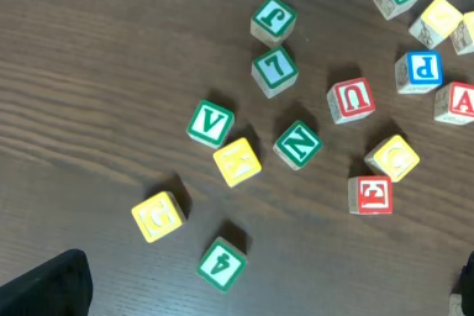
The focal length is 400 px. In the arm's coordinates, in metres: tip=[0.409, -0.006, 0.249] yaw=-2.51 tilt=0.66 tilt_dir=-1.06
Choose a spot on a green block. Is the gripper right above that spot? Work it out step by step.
Green block: pixel (224, 263)
Going straight down, the gripper lands at: (242, 230)
Gap right in the picture ≈ -0.015 m
Gap up in the picture ≈ -0.024 m
Picture right, in the arm's axes = (cos(yaw), sin(yaw)) = (cos(-2.51), sin(-2.51)) = (-0.807, -0.590)
Picture up, in the arm's axes = (-sin(yaw), cos(yaw)) = (0.590, -0.807)
Move = gap right * picture right + gap up * picture up = -0.015 * (-0.807, -0.590) + (-0.024) * (0.590, -0.807) = (-0.002, 0.028) m
Target = tip + move = (0.409, -0.006) + (-0.002, 0.028) = (0.407, 0.022) m
Length of the move = sqrt((-0.002)^2 + 0.028^2) = 0.028 m
Lined up (within 0.02 m)? 0.028 >= 0.02, so no
